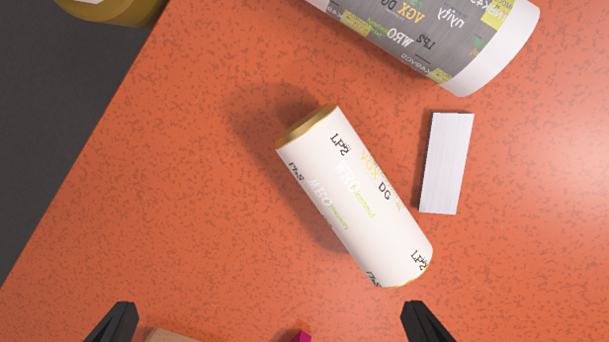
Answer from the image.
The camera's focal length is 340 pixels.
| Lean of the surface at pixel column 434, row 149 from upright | 90 degrees |
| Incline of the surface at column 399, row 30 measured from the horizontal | 40 degrees |
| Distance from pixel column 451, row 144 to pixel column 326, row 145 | 3.9in |
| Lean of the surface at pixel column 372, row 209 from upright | 68 degrees |
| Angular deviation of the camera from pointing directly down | 19 degrees |
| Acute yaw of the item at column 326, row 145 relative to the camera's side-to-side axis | 55 degrees |
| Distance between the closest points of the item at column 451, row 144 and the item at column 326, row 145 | 0.4in |
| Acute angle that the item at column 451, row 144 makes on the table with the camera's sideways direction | 88 degrees |
